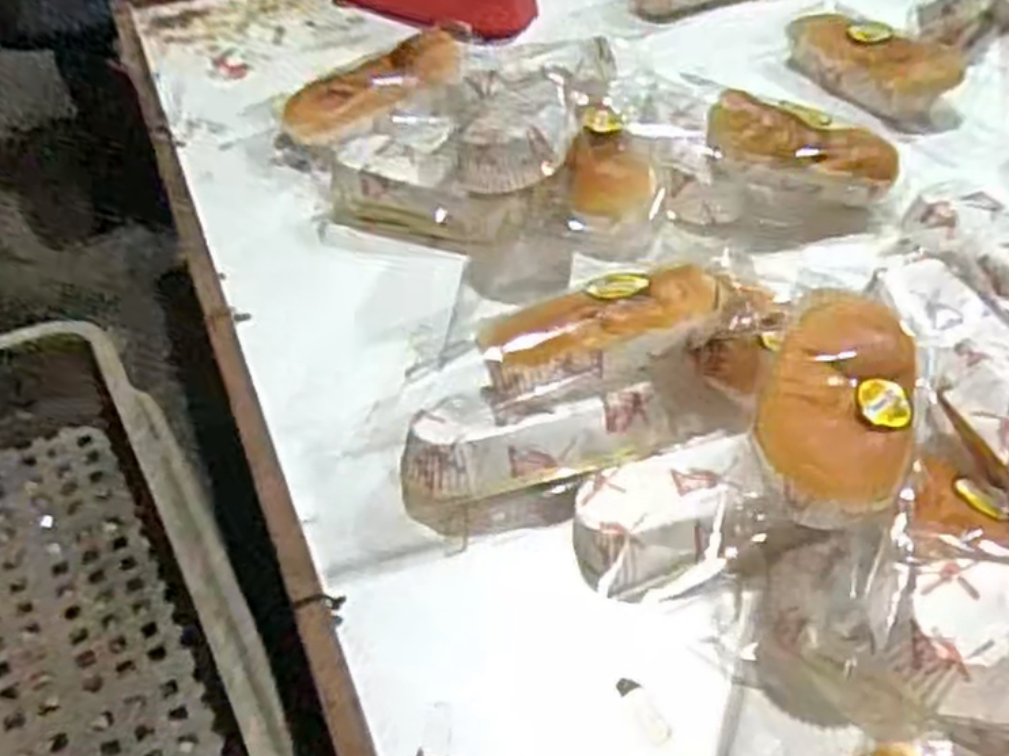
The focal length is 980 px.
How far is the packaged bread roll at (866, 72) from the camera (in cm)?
82.7
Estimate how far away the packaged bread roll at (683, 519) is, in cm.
53.1
